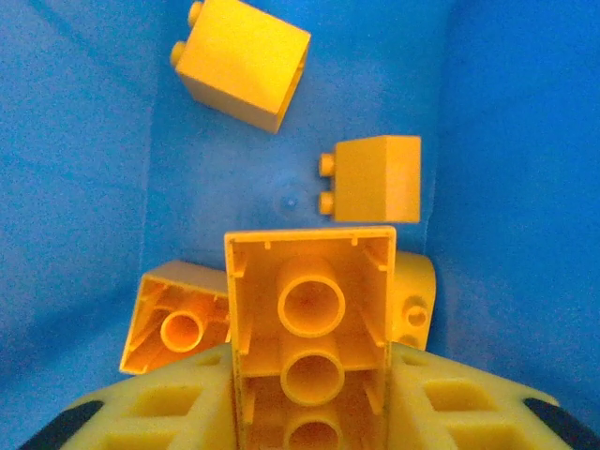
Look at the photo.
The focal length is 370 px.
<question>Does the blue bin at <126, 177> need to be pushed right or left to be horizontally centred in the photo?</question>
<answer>Right</answer>
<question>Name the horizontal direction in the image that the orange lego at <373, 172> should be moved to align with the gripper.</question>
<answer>Left</answer>
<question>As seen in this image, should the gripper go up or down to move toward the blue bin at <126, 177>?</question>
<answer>Up</answer>
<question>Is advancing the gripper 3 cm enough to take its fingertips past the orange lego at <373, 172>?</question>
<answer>No</answer>
